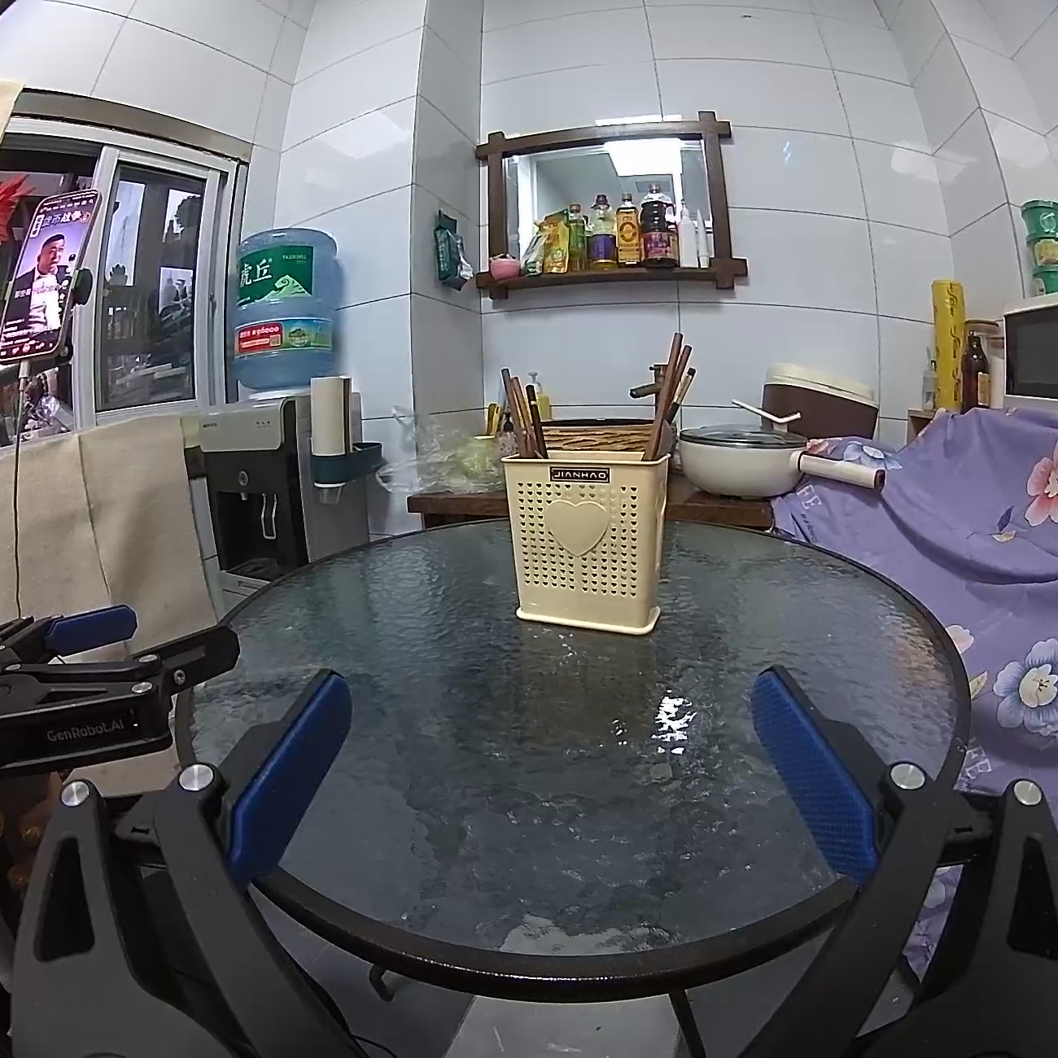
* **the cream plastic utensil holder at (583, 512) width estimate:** 13.4 centimeters.
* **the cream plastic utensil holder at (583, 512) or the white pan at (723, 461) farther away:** The white pan.
